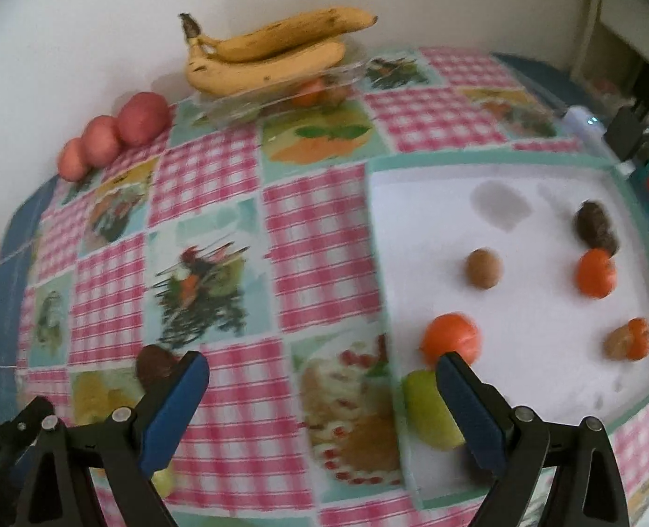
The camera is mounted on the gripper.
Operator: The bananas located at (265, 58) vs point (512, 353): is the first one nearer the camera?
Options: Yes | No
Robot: No
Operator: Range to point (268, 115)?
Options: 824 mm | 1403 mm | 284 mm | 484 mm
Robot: 284 mm
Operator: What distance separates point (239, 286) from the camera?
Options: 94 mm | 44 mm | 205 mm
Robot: 205 mm
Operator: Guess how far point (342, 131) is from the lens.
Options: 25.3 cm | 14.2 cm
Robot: 25.3 cm
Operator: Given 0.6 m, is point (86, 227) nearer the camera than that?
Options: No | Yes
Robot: Yes
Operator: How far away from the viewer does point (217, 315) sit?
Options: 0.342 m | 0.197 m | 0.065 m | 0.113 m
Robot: 0.197 m
